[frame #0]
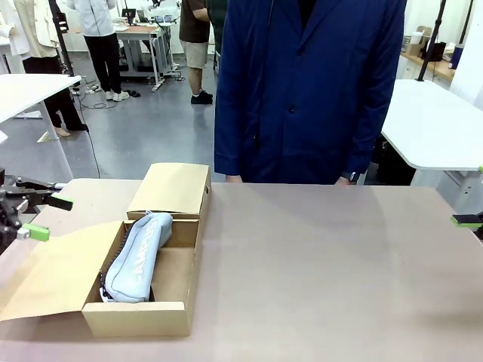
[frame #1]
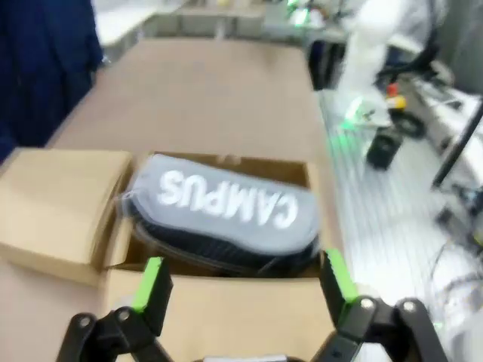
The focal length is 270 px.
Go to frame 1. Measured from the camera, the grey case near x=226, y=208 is 11.1 in away.
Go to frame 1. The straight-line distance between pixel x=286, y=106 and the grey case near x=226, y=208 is 16.6 in.
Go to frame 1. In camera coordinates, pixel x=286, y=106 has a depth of 24.6 in.
